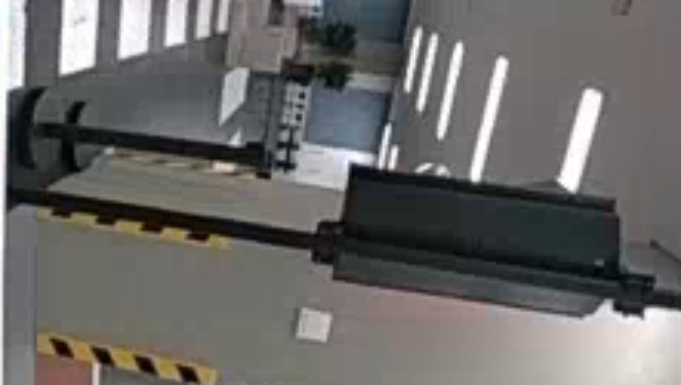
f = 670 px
Estimate how far the spot at (522, 312) lies from the spot at (679, 26) in the physical scene.
[A] 6.1 feet
[B] 12.2 feet
[C] 8.6 feet
[A]
What depth would a depth sensor at the camera report for the spot at (676, 214)?
[A] 10.8 feet
[B] 3.0 feet
[C] 1.6 feet
[D] 5.7 feet
[A]
Guess how far the spot at (198, 10) is from the lens.
[A] 27.0 feet
[B] 16.4 feet
[B]
Could you estimate how far the spot at (420, 331) is from the camera?
[A] 8.8 feet
[B] 15.5 feet
[A]
Verify: the spot at (679, 26) has smaller depth from the camera than the spot at (235, 149).
[A] Yes
[B] No
[B]
